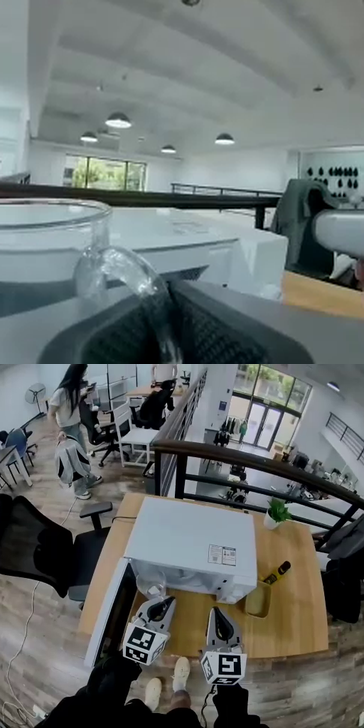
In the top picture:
The estimated depth of the surface at x=331, y=0 from the camera is 8.6 feet.
The z-distance from the camera to the surface at x=330, y=65 is 14.2 feet.
From the lens, the surface at x=130, y=45 is about 14.7 feet away.
From where the picture was taken, the surface at x=33, y=53 is about 5.9 feet away.
